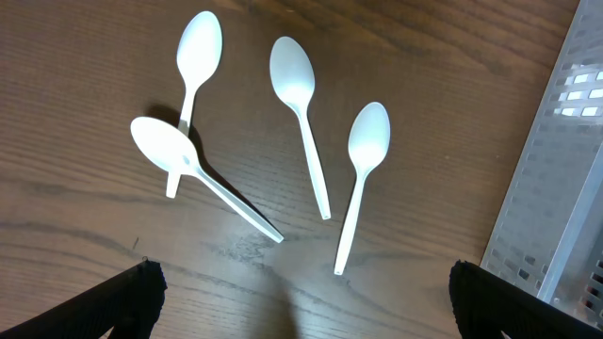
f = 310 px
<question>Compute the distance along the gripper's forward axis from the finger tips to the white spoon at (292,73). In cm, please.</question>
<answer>roughly 20.5 centimeters</answer>
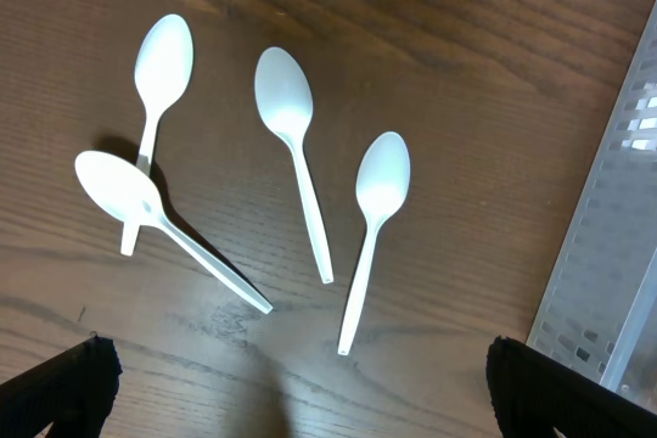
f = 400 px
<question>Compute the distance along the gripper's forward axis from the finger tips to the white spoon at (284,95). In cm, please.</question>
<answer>roughly 20.5 centimeters</answer>
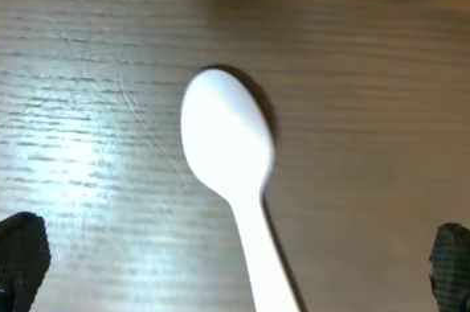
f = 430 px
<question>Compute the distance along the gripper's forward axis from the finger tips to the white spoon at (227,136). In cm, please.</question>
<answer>roughly 7.0 centimeters</answer>
